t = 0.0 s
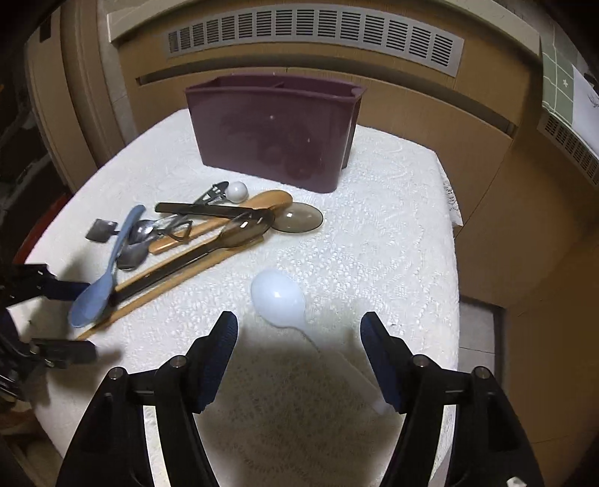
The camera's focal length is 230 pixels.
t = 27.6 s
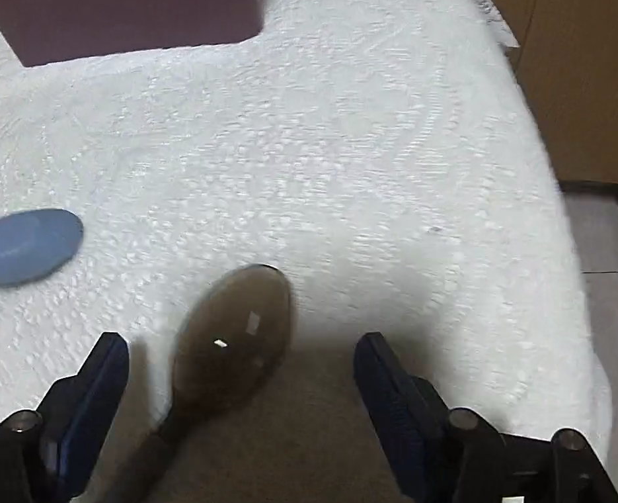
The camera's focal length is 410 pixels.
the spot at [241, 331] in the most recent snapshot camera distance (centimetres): 11.5
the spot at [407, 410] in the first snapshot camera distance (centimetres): 5.7
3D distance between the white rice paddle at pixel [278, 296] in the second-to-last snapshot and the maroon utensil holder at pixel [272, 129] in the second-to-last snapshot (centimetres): 14.9
